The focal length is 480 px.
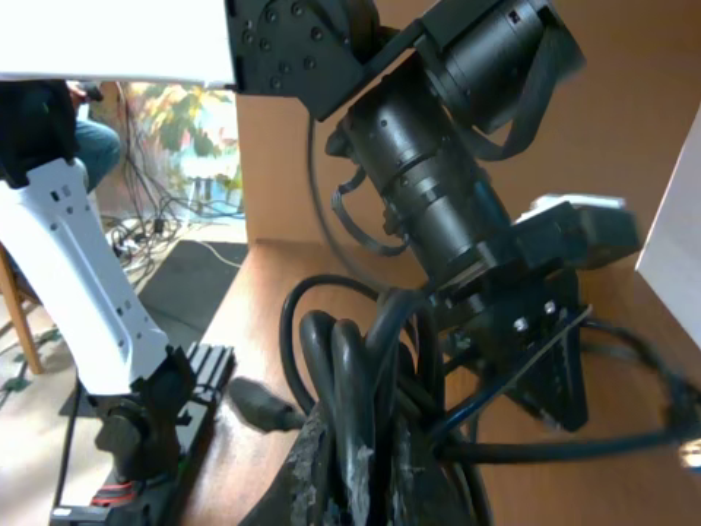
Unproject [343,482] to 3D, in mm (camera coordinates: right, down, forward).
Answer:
(-1, 35, 76)

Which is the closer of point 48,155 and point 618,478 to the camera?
point 48,155

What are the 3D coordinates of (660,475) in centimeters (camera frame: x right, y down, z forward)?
(37.8, 25.9, 55.6)

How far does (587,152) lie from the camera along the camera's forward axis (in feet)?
2.803

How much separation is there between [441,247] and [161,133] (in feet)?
8.755

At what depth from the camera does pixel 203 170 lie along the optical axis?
2688 millimetres

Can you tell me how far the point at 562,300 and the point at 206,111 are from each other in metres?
2.577

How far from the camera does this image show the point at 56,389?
5.687 feet

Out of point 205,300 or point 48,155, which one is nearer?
point 48,155

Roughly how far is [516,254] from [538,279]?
0.027 meters

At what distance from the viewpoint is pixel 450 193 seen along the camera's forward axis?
0.771 feet

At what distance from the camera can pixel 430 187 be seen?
0.238 m

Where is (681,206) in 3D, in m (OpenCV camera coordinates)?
(0.613, -0.104, 0.843)

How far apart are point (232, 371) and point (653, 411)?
0.595 m

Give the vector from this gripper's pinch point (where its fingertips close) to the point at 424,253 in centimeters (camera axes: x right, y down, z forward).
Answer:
(3.4, -3.9, 15.2)

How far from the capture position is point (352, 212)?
95.8 centimetres

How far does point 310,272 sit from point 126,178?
212.9cm

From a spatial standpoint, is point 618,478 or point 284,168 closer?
point 618,478

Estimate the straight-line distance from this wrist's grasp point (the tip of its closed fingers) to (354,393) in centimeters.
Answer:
1.5

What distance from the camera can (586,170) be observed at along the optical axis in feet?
2.863

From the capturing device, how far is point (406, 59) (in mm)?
249

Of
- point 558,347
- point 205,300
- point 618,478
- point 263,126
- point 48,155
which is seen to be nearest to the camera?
point 558,347

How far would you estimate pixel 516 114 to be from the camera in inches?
9.06

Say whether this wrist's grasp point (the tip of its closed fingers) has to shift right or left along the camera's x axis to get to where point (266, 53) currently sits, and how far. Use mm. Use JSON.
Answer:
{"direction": "left", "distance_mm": 46}

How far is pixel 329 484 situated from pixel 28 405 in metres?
1.994

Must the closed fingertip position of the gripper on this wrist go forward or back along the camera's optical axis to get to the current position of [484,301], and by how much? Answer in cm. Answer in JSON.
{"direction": "forward", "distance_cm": 12.9}

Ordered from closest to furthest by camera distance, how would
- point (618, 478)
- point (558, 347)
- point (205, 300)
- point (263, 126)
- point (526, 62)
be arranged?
1. point (526, 62)
2. point (558, 347)
3. point (618, 478)
4. point (263, 126)
5. point (205, 300)
